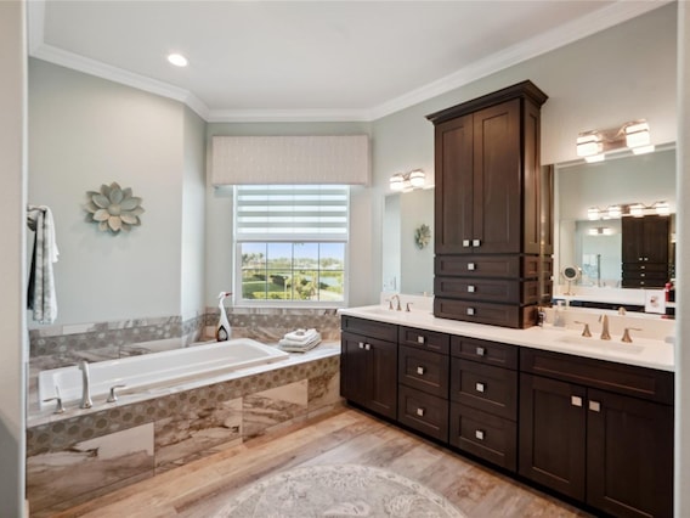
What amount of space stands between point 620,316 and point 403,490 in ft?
5.44

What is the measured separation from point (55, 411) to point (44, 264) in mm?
820

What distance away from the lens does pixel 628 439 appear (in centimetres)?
165

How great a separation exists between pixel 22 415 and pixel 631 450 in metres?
2.56

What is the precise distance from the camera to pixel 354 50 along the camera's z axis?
2565mm

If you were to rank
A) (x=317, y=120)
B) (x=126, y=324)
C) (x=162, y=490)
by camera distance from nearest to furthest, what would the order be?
(x=162, y=490)
(x=126, y=324)
(x=317, y=120)

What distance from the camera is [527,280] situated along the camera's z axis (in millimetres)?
2295

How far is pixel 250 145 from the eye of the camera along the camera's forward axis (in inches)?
140

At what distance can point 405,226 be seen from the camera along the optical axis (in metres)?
3.38

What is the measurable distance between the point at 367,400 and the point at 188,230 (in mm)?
2268

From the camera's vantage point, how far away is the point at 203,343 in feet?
11.0

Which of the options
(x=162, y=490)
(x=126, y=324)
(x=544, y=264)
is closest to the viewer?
(x=162, y=490)

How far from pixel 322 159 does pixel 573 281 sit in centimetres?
244

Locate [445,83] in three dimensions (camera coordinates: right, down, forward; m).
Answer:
(0.85, -1.50, 2.97)

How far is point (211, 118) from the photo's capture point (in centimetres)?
362

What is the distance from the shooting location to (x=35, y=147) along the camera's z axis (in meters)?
2.58

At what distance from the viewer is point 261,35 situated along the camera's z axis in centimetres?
242

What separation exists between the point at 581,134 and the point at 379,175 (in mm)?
1763

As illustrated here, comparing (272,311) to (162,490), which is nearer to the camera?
(162,490)

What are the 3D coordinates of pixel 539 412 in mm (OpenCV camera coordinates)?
(1080, 852, 1928)

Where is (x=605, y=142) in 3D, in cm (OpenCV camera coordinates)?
(163, -73, 218)

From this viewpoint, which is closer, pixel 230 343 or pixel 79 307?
pixel 79 307

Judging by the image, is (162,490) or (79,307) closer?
(162,490)
